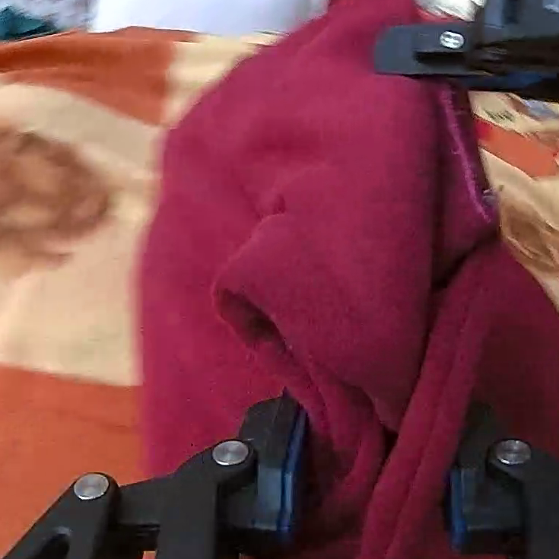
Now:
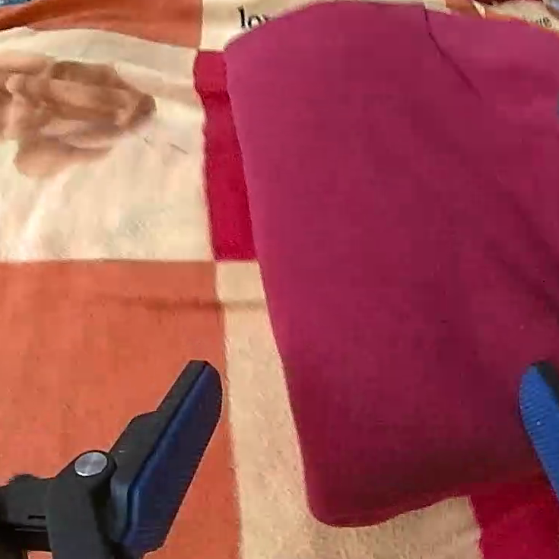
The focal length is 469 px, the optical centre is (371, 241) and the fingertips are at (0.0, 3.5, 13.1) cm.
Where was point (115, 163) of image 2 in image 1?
[76, 271]
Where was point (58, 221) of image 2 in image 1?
[19, 325]
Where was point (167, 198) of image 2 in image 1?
[125, 319]
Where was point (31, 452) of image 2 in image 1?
out of view
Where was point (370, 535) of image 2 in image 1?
out of view
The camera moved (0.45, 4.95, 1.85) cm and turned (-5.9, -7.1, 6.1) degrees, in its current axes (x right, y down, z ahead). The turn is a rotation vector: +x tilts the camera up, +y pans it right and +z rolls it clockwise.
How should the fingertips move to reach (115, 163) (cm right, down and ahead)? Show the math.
Match in image 1: (76, 271)
Lens distortion: too large to triangulate
Estimated depth ≈ 21.4 cm
Right of the camera ≈ -13.2 cm
Down from the camera ≈ -4.0 cm
From the fingertips = (right, down, depth) - fingertips = (-13.2, -4.0, 21.4) - (0.0, 3.5, 13.1) = (-13.2, -7.5, 8.3) cm
Between the fingers? no
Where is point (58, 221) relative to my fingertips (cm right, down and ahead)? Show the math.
Match in image 1: (19, 325)
Lens distortion: too large to triangulate
Estimated depth ≈ 18.9 cm
Right of the camera ≈ -15.1 cm
Down from the camera ≈ -0.9 cm
From the fingertips = (right, down, depth) - fingertips = (-15.1, -0.9, 18.9) - (0.0, 3.5, 13.1) = (-15.1, -4.4, 5.8) cm
Between the fingers? no
